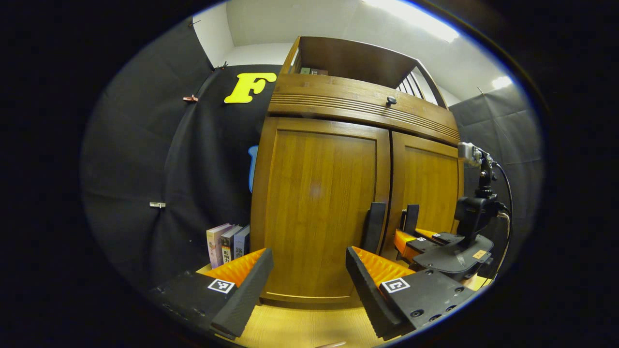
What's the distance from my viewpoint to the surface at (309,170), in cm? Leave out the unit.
28.3
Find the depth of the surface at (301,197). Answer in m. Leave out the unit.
0.278
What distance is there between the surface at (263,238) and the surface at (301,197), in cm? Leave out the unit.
11.6
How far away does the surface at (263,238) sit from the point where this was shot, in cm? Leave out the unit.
26.5
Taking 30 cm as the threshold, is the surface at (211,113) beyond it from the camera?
yes
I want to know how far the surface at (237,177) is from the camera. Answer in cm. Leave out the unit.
75.8
